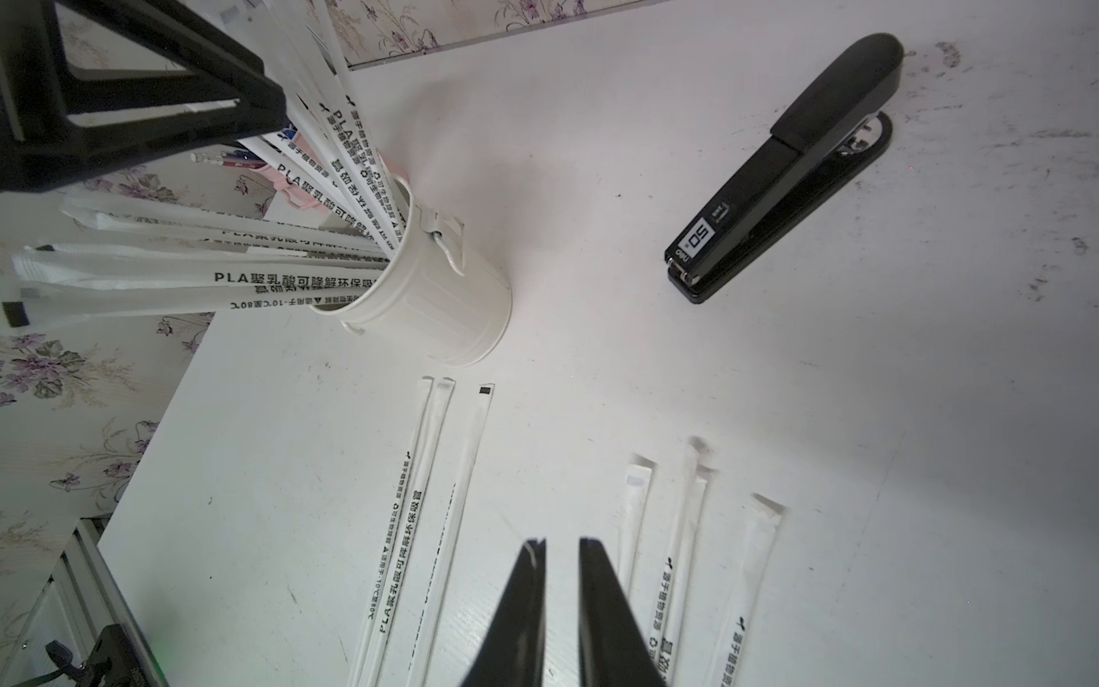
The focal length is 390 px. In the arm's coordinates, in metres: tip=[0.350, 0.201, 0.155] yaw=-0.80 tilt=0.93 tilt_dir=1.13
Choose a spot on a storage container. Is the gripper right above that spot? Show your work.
Storage container: at (440, 297)
Where the gripper would land: (665, 531)
Offset right in the picture: about -0.118 m
Offset up in the picture: about 0.130 m
Picture right, in the arm's axes = (cos(yaw), sin(yaw)) = (cos(-0.80), sin(-0.80)) = (0.697, -0.717)
Picture up, in the arm's axes = (-sin(yaw), cos(yaw)) = (0.717, 0.697)
Move = offset right * picture right + offset up * picture up = -0.118 * (0.697, -0.717) + 0.130 * (0.717, 0.697) = (0.011, 0.175) m
Goal = tip + move = (0.350, 0.201) + (0.011, 0.175) = (0.361, 0.376) m
Length of the move = sqrt(0.011^2 + 0.175^2) = 0.175 m
Lined up (within 0.02 m)? 0.175 >= 0.02, so no
